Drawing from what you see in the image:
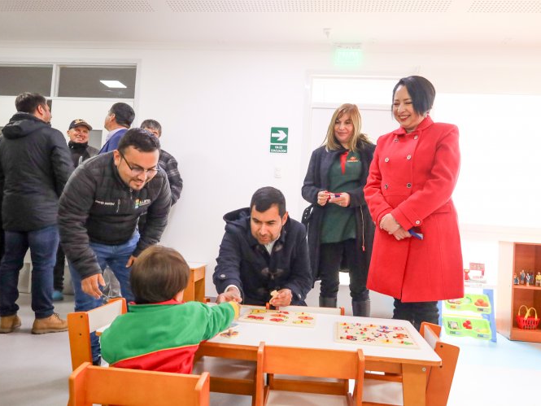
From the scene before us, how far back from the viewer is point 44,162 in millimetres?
2833

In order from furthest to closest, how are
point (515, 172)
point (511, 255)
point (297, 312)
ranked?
point (515, 172) → point (511, 255) → point (297, 312)

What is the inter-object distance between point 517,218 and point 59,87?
506cm

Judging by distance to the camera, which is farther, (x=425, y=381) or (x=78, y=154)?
(x=78, y=154)

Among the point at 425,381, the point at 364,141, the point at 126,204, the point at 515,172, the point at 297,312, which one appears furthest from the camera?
the point at 515,172

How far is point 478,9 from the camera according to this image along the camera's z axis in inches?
129

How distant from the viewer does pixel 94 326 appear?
1.31m

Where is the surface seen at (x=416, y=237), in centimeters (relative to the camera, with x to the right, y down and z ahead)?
(63, 15, 176)

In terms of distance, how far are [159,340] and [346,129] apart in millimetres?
1784

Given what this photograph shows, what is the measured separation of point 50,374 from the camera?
2.24m

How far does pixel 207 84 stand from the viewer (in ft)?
14.2

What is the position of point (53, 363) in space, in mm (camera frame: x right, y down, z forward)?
(-1256, 927, 2391)

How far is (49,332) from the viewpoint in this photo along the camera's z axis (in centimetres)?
289

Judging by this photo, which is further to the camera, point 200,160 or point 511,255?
point 200,160

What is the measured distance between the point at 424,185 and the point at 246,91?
114 inches

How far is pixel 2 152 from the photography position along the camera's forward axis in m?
2.89

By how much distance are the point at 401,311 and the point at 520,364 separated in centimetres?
150

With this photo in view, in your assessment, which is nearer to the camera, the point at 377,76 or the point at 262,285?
the point at 262,285

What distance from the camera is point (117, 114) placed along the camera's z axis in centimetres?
294

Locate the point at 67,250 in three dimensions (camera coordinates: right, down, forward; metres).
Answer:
(-0.91, 0.21, 1.85)

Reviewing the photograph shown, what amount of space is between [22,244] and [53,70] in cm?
265

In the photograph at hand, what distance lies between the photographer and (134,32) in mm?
4183

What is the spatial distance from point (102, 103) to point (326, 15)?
257cm
